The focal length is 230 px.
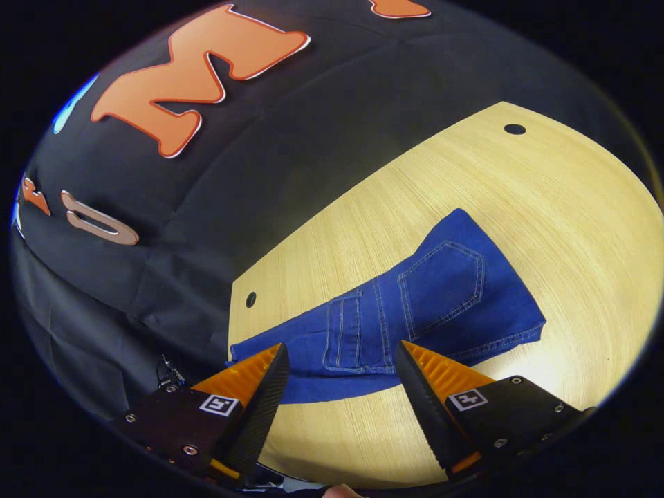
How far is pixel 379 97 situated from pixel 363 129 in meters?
0.093

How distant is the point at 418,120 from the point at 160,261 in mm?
874

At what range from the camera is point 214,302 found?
75.9 centimetres

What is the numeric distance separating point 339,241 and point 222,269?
0.446 m

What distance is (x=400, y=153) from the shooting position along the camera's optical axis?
48.5 centimetres

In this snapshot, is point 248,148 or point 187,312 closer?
point 248,148

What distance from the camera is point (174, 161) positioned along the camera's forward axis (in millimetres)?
335

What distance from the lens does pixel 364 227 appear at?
0.480 metres

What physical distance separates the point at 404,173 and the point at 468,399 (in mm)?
525

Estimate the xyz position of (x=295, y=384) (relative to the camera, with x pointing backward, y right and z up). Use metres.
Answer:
(-0.312, -0.064, -0.263)

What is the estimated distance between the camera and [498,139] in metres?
0.341

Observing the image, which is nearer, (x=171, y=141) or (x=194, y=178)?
(x=171, y=141)

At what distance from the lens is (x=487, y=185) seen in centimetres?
32.1

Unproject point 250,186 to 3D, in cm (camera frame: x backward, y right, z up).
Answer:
(-46.1, -18.6, 16.2)

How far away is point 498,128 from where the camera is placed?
0.350 m

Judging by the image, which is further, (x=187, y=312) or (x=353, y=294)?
(x=187, y=312)

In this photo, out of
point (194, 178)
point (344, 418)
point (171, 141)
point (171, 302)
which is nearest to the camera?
point (344, 418)

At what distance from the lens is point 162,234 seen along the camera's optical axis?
1.595 feet

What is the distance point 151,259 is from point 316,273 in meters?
0.556

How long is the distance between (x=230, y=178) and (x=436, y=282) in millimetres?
453

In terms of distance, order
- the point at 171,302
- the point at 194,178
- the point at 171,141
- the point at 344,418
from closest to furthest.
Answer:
the point at 344,418 < the point at 171,141 < the point at 194,178 < the point at 171,302

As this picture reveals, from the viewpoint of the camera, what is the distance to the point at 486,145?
1.173 ft

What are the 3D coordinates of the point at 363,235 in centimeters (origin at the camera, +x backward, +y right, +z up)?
(-47.1, 6.7, 3.3)
